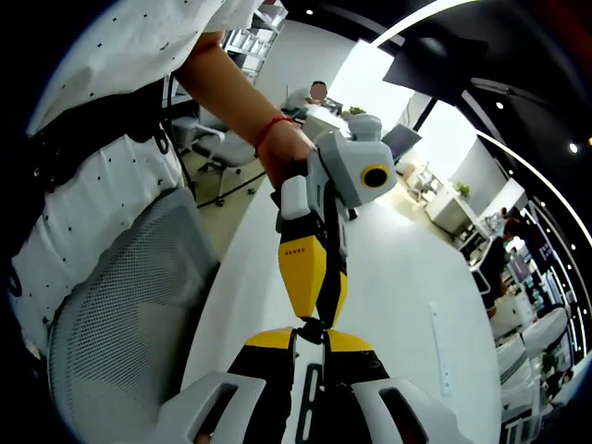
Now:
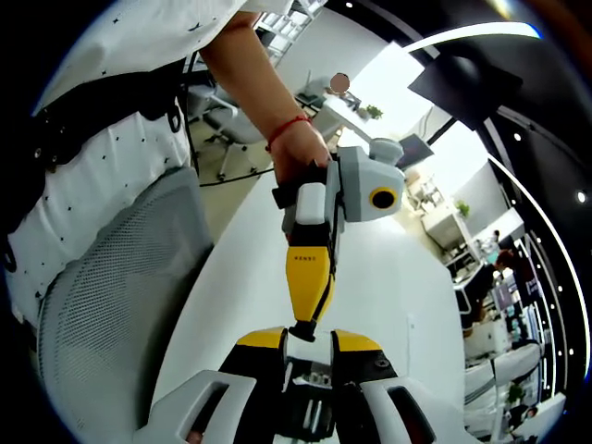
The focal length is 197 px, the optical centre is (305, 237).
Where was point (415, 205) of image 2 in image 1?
[416, 197]
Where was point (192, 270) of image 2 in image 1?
[201, 291]
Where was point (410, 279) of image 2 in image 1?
[424, 267]
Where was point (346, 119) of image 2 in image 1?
[331, 125]
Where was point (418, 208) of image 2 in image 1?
[420, 199]
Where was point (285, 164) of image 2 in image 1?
[273, 166]
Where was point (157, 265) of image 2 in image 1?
[165, 287]
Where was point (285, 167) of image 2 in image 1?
[273, 170]
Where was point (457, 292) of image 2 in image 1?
[474, 274]
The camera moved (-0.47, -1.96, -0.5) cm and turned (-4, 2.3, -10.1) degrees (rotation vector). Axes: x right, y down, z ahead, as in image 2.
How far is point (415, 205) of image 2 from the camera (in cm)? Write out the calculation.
In image 1: (416, 197)
Lens distortion: too large to triangulate
Estimated depth ~ 405.1 cm
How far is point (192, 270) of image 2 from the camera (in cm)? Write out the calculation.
In image 1: (201, 291)
Lens distortion: too large to triangulate
Estimated depth ~ 29.4 cm
